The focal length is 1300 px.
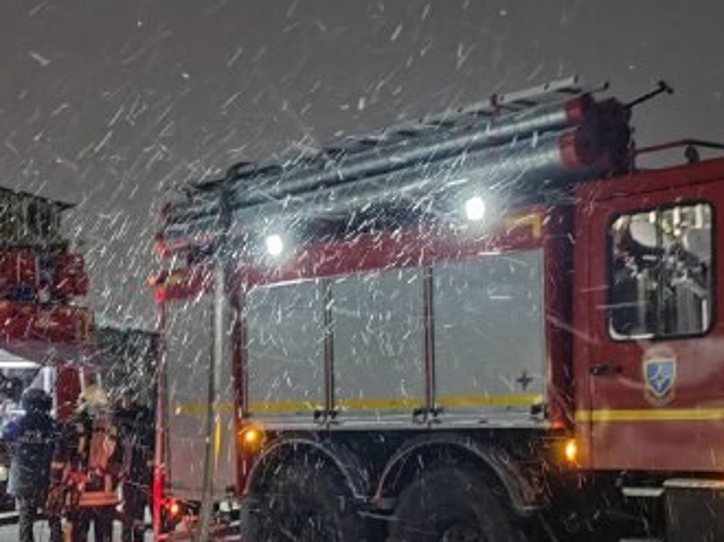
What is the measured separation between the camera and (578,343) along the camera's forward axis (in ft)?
24.7

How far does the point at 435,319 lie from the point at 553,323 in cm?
81

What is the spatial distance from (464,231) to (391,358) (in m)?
0.94

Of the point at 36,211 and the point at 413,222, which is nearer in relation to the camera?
the point at 413,222

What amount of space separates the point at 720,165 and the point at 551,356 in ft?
4.55

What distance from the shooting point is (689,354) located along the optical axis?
7.04m

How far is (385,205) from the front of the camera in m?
8.37

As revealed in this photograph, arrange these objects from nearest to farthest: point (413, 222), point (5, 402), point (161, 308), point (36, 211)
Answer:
point (413, 222) → point (161, 308) → point (5, 402) → point (36, 211)

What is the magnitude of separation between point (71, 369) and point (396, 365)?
5.56 m

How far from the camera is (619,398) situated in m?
7.28

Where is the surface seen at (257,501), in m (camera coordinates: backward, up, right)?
(-9.06, -1.62, -0.73)

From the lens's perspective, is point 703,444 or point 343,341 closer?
point 703,444

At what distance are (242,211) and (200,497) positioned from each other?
87.0 inches

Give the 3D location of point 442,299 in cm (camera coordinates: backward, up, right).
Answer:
(-810, -18, 48)

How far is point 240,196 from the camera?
9.31 metres

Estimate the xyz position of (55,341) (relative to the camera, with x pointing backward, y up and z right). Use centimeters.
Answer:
(-1272, -69, -304)

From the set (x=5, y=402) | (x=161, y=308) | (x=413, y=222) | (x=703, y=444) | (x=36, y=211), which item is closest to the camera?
(x=703, y=444)

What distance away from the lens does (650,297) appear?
7.23 meters

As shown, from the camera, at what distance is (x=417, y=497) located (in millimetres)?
8145

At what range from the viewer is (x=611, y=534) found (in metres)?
7.47

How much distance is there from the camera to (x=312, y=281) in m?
8.84

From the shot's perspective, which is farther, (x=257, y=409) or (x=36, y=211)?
(x=36, y=211)

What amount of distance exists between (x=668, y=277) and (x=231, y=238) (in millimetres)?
3397
